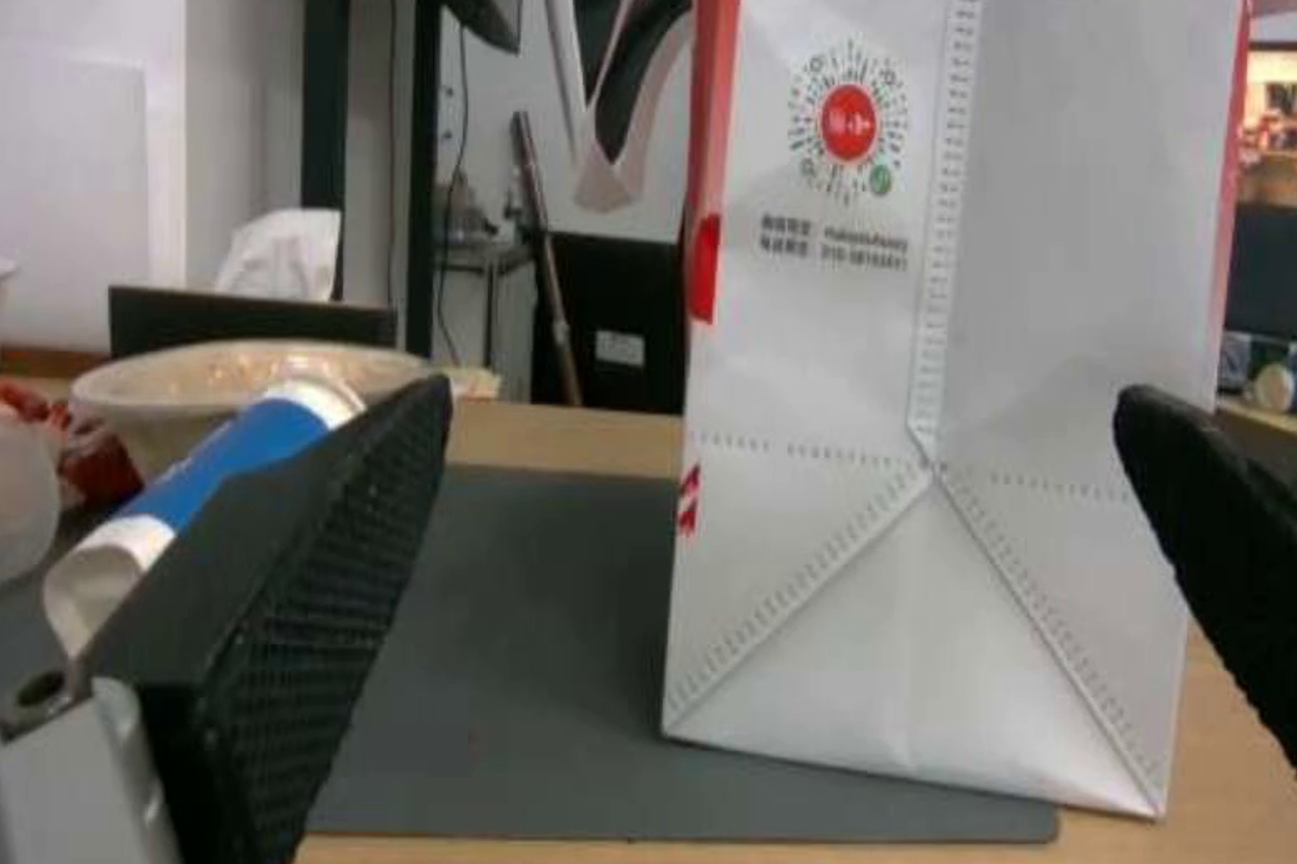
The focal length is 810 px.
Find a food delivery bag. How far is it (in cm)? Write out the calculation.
Location: (958, 347)
Endpoints: (686, 259), (1225, 305)
Apparent size = sqrt((1225 - 686)^2 + (305 - 259)^2) = 541 px
Real size: about 18.4 cm
Depth = focal length * real size / apparent size = 810 * 18.4 / 541 = 27.5 cm
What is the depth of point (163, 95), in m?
0.761
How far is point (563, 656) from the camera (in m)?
0.366
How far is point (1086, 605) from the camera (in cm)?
29.0
